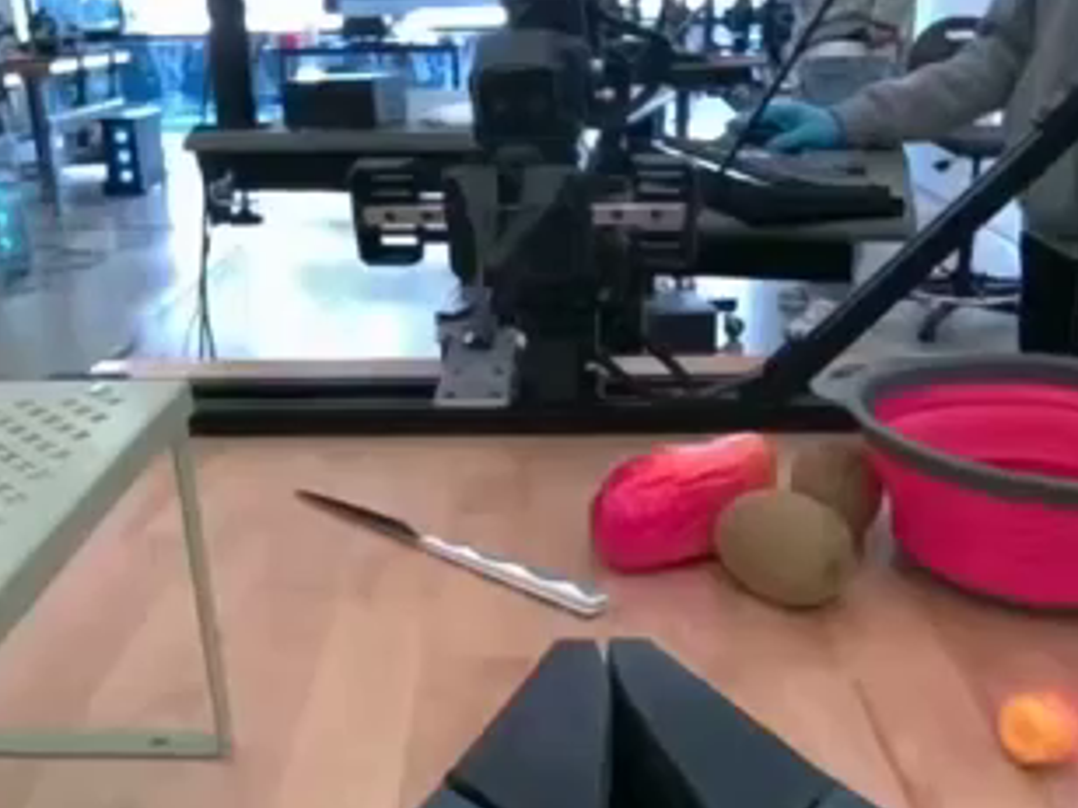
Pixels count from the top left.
If this image were projected onto a thin screen and watched from in front of the screen, would the orange toy fruit located at (1037,718) appear to the left or right of the brownish-green oval fruit located at (782,536)?
Answer: Right
Tracing a straight line with your finger from the brownish-green oval fruit located at (782,536) toward the orange toy fruit located at (1037,718), do you move right or left?
Answer: Right
